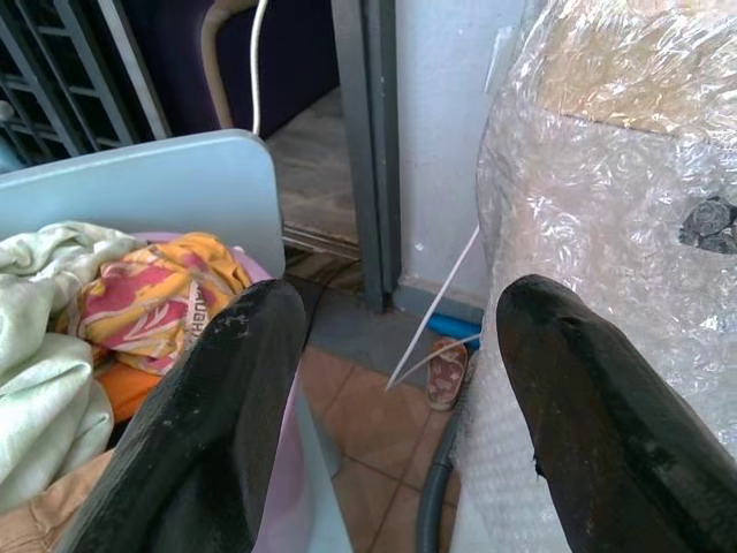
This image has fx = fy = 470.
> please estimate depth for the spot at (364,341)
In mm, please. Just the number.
1014
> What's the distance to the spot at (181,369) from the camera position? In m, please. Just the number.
0.066
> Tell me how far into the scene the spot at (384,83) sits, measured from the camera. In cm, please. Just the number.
74.1
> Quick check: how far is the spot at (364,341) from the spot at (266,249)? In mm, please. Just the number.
533
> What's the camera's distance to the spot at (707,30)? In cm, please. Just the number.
12.7
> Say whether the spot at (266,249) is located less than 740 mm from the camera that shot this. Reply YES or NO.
YES.
